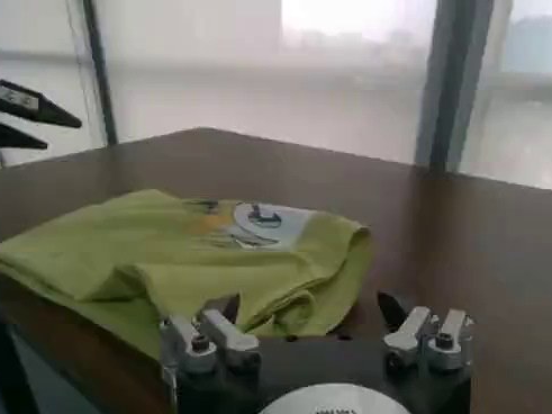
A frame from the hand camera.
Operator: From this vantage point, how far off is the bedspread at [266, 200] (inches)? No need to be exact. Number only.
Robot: Bedspread not found
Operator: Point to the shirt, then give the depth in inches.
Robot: [178, 264], 11 inches
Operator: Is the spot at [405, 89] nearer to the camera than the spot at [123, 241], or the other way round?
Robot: spot at [123, 241]
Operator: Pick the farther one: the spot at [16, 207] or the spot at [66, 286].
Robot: spot at [16, 207]
